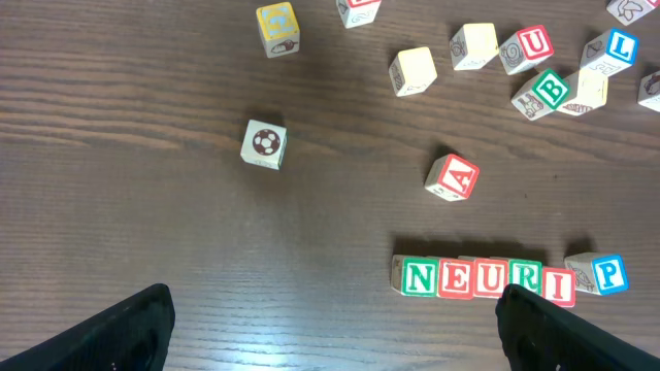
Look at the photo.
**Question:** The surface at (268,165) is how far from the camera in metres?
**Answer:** 0.273

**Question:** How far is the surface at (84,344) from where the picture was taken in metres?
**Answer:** 0.067

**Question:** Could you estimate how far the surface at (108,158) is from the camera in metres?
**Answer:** 0.277

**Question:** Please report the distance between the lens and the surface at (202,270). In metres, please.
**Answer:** 0.274

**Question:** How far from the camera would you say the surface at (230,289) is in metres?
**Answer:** 0.275

